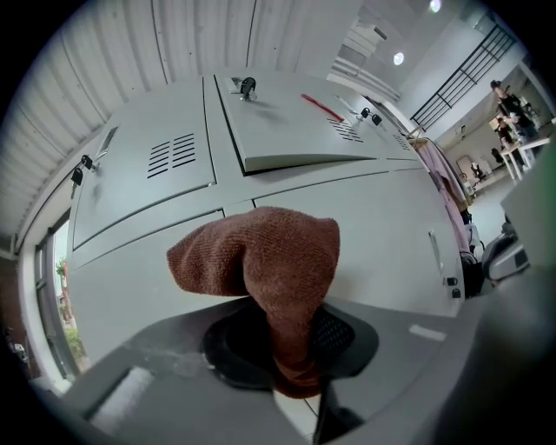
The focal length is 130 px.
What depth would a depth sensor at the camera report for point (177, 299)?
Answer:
About 87 millimetres
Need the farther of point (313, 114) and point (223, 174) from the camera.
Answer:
Point (313, 114)
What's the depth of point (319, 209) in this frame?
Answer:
About 139 millimetres
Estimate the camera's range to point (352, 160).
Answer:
About 180 millimetres
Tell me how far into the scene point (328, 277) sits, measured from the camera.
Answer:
About 68 millimetres
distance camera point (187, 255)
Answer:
About 65 millimetres
